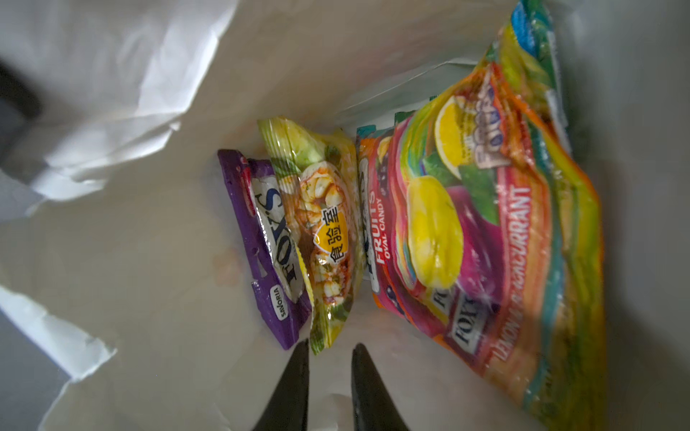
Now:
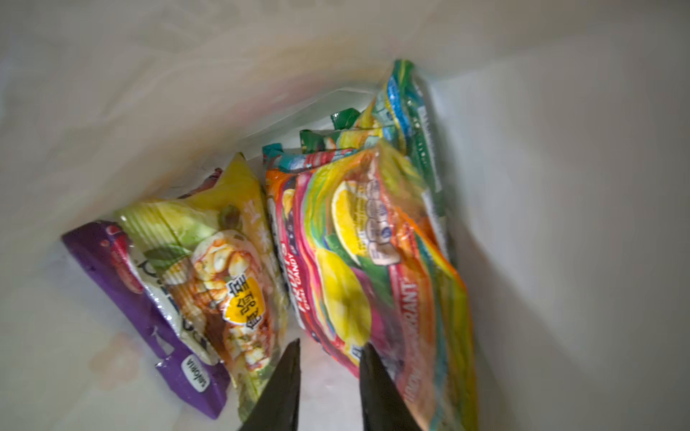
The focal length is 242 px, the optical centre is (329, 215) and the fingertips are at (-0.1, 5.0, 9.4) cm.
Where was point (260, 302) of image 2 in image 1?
[345, 240]
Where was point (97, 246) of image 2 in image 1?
[234, 168]
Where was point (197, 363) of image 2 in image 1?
[281, 294]
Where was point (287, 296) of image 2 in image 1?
[366, 255]
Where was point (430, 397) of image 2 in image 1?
[532, 351]
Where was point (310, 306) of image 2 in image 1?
[391, 254]
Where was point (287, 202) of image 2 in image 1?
[383, 148]
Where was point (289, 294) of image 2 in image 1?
[368, 253]
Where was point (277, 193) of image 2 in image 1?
[372, 149]
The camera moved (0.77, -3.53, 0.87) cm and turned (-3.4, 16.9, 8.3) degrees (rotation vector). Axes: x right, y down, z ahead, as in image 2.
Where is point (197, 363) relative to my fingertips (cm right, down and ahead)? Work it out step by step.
Same point in image 1: (281, 294)
Lens distortion: small
With the camera's turn undone = (281, 294) rotated by (3.4, -16.9, -8.3) degrees = (214, 298)
Disparity in y = 298 - 363 = -65 px
Pixels from centre = 298 - 215 = 83 px
Depth = (focal length * move down - pixels from centre * move ahead) / disparity = (242 * (-3.53) - 83 * 0.87) / (-65) = (-854.26 - 72.21) / (-65) = -926.47 / (-65) = 14.3 cm
Right of the camera ~ -7.9 cm
Down from the camera ~ 8.3 cm
Offset = (right, down, depth) - fingertips = (-7.9, 8.3, 14.3) - (-0.1, 5.0, 9.4) = (-7.8, 3.3, 4.9) cm
Between the fingers? no
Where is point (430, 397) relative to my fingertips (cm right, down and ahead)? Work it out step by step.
Same point in image 1: (532, 351)
Lens distortion: small
With the camera's turn undone = (532, 351) rotated by (3.4, -16.9, -8.3) degrees = (441, 291)
Disparity in y = 291 - 397 = -106 px
Pixels from centre = 291 - 215 = 76 px
Depth = (focal length * move down - pixels from centre * move ahead) / disparity = (242 * (-3.53) - 76 * 0.87) / (-106) = (-854.26 - 66.12) / (-106) = -920.38 / (-106) = 8.7 cm
Right of the camera ~ 3.7 cm
Down from the camera ~ 6.1 cm
Offset = (right, down, depth) - fingertips = (3.7, 6.1, 8.7) - (-0.1, 5.0, 9.4) = (3.8, 1.1, -0.7) cm
Between the fingers? maybe
